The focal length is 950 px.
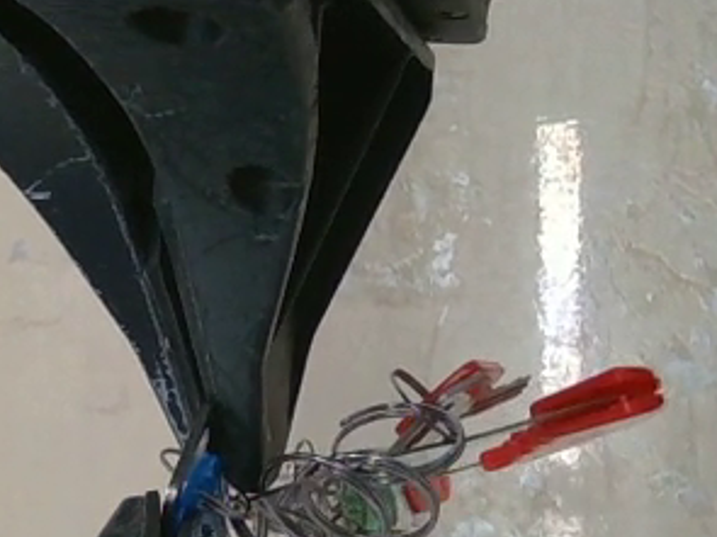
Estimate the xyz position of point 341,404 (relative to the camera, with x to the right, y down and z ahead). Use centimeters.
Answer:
(-1.0, 7.6, 52.9)

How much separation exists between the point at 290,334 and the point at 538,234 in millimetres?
369

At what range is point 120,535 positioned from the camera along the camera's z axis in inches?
4.69

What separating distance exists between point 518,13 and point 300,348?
1.351 feet

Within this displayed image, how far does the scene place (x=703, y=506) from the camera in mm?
457

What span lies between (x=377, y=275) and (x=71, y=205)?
41.8cm

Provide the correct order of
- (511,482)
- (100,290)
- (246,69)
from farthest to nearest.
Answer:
(511,482) → (100,290) → (246,69)

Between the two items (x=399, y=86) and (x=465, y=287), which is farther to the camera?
(x=465, y=287)

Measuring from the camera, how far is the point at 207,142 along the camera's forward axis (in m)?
0.10

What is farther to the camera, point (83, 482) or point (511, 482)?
point (83, 482)

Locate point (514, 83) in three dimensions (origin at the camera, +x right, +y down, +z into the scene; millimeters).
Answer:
(80, -97, 532)

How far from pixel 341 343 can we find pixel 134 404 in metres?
0.14

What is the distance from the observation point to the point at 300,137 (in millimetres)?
101

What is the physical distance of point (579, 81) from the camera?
52.1cm

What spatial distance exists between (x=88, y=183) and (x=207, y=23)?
0.04 metres

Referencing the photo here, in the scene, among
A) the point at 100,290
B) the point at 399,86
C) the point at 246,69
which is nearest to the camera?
the point at 246,69

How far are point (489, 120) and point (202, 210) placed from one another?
43.2 centimetres

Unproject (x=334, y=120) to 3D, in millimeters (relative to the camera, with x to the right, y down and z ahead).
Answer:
(-4, -22, 143)

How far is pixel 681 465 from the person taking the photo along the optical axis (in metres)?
0.46

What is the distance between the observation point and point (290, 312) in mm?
153

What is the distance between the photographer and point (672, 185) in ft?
1.62

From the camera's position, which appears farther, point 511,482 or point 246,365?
point 511,482

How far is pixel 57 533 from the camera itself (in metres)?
0.58
